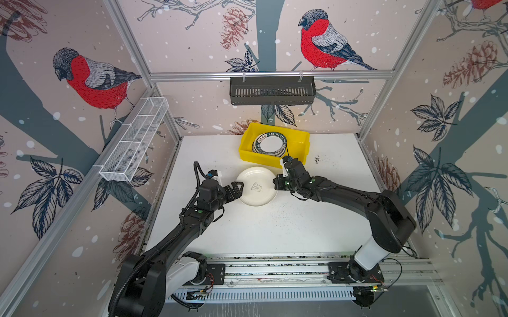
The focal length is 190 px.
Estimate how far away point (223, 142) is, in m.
1.256
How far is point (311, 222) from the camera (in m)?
0.885
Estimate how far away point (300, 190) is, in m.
0.676
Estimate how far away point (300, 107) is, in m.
1.157
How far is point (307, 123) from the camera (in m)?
1.238
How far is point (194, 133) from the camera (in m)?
1.284
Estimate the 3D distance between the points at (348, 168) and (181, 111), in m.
1.026
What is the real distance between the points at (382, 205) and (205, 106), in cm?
98.8
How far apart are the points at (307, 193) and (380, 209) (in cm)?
22.8
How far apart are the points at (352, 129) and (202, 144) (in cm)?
97.2
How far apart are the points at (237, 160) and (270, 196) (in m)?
0.353
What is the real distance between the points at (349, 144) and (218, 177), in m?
0.867
